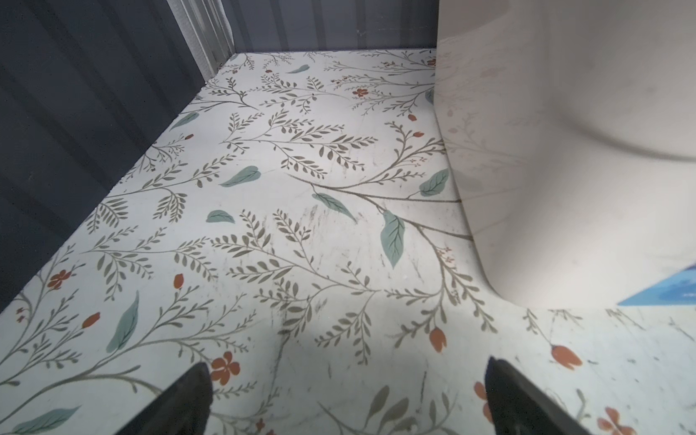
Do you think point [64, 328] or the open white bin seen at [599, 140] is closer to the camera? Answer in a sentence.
In the depth comparison of point [64, 328] and the open white bin seen at [599, 140], the closer one is the open white bin seen at [599, 140].
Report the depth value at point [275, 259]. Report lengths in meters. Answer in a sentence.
From where the picture was taken, point [275, 259] is about 0.178 m away.
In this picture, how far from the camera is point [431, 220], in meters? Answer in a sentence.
From the viewpoint of this photo, point [431, 220] is 0.182 m away.
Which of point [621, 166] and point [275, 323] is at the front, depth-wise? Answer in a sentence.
Of point [275, 323] and point [621, 166], the one nearer the lens is point [621, 166].
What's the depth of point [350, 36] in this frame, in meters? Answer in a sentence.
Looking through the camera, point [350, 36] is about 0.377 m away.
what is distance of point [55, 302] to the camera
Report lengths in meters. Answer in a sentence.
The camera is separated from point [55, 302] by 0.176 m.
